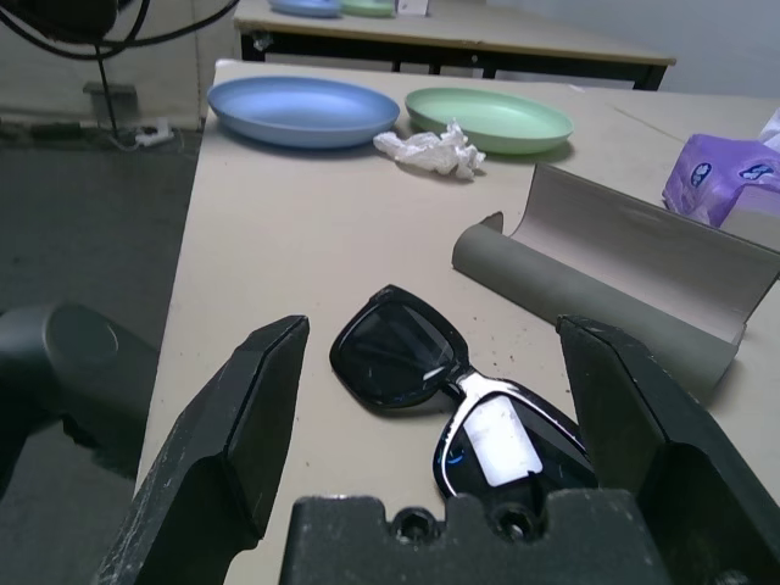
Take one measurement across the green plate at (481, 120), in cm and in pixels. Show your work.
Real span ≈ 17.8 cm
Edges: (408, 110), (571, 133)
Span in the image = √((571 − 408)² + (133 − 110)²) = 165 px
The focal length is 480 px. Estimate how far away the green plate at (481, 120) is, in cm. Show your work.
Depth = focal length × real span ÷ span in the image = 480 × 17.8 ÷ 165 = 51.8 cm
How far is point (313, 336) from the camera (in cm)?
22.7
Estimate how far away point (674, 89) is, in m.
1.827
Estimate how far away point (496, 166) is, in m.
0.458
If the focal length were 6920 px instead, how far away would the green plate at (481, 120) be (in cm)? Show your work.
Depth = focal length × real span ÷ span in the image = 6920 × 17.8 ÷ 165 = 746.5 cm
